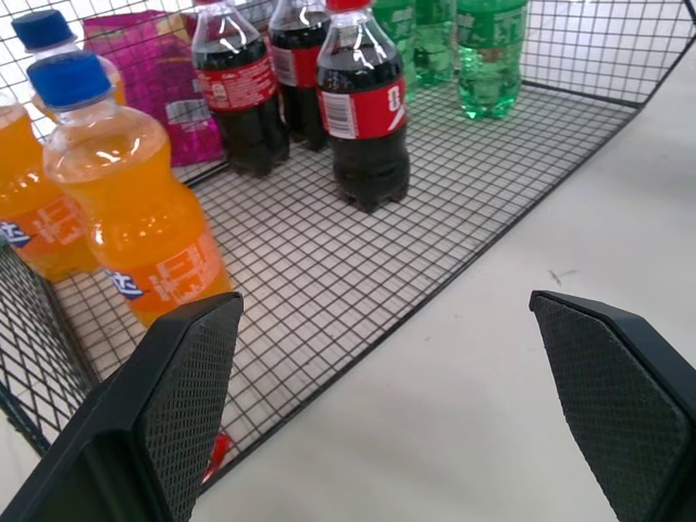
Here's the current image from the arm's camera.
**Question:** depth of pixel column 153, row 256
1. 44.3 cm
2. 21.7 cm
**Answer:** 2

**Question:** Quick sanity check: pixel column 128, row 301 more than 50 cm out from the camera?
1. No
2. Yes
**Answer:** 1

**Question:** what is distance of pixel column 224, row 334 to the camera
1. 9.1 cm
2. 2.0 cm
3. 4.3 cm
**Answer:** 1

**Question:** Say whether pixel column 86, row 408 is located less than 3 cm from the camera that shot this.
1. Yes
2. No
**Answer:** 2

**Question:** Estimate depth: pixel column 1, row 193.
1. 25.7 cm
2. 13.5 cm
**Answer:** 1

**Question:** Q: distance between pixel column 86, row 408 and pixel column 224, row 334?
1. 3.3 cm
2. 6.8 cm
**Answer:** 1

